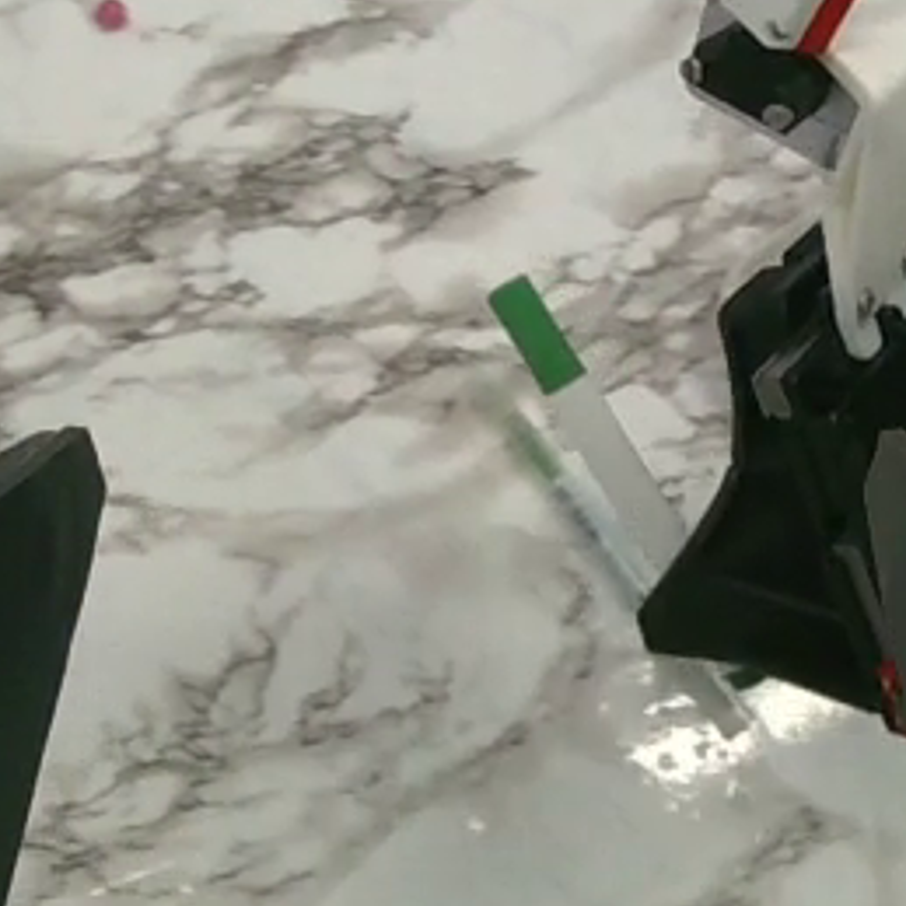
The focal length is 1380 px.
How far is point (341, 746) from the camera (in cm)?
41.4
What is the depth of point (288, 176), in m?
0.53
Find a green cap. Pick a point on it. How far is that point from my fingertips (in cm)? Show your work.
Where the fingertips would meet: at (482, 473), depth ~ 14.9 cm
Green cap: at (543, 351), depth ~ 34.7 cm
Ahead = object depth - fingertip depth = 34.7 - 14.9 = 19.8 cm
Right of the fingertips ~ 0.7 cm
Down from the fingertips ~ -0.6 cm
Distance = sqrt(ahead**2 + right**2 + down**2) = sqrt(19.8**2 + 0.7**2 + (-0.6)**2) = 19.8 cm
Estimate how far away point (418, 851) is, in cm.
40.1
